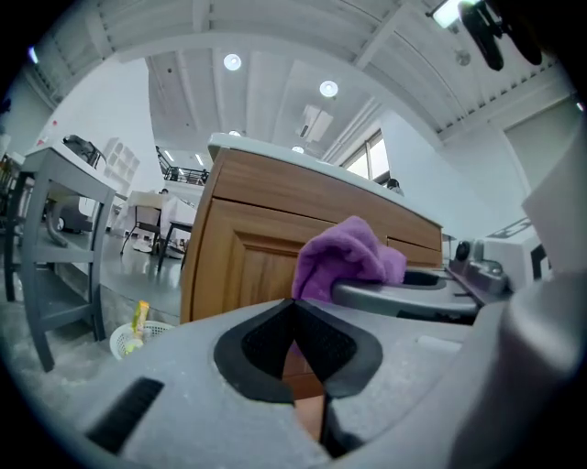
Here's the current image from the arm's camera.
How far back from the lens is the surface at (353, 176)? 0.213 meters, roughly.
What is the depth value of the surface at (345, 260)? About 0.099 meters from the camera.
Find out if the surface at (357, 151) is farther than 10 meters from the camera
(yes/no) no
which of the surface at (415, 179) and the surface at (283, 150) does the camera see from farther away I'd go with the surface at (415, 179).
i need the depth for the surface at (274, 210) Around 0.169 meters.
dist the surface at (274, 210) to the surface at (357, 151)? Somewhere around 5.706 meters.
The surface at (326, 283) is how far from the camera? 0.109 meters, roughly.
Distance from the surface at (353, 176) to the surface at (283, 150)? It's about 0.120 meters.
